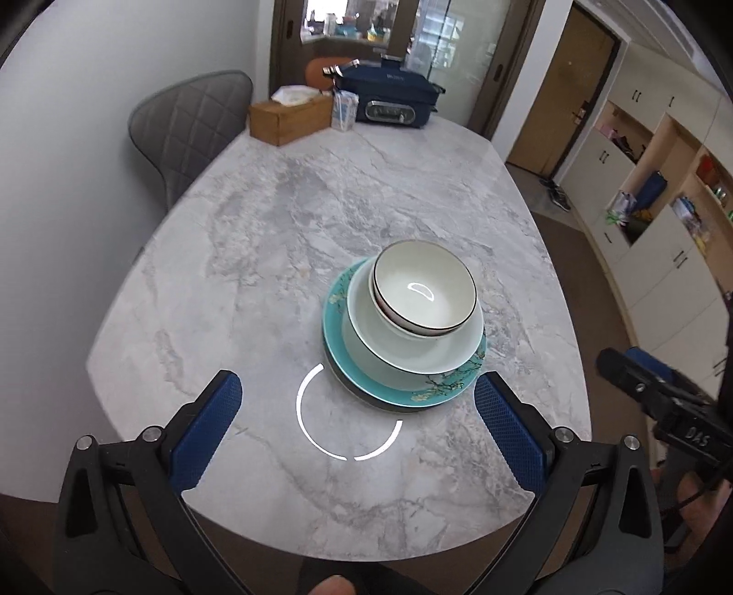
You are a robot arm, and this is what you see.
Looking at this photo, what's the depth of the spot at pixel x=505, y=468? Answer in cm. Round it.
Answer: ~28 centimeters
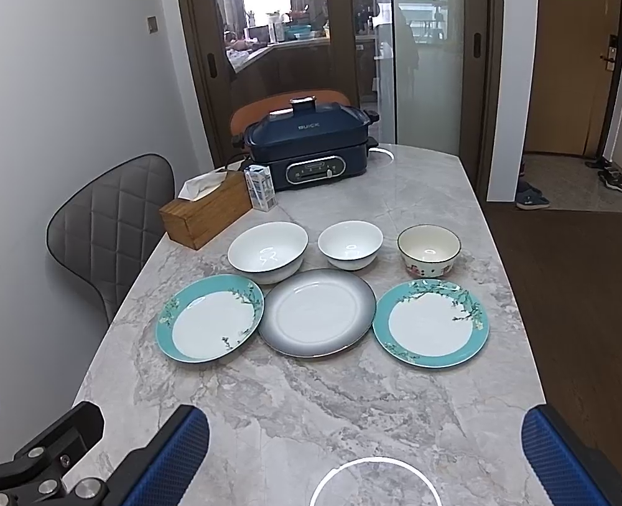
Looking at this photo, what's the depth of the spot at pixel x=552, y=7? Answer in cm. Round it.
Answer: ~203 centimeters
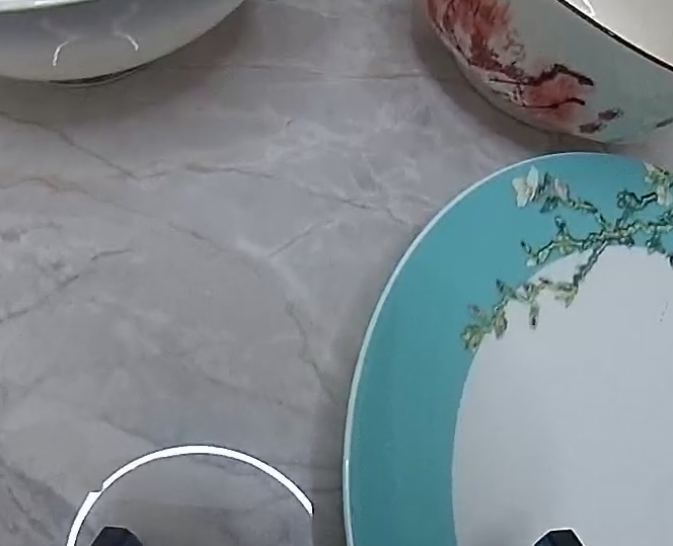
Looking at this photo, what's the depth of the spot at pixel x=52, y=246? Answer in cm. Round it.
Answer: ~14 centimeters
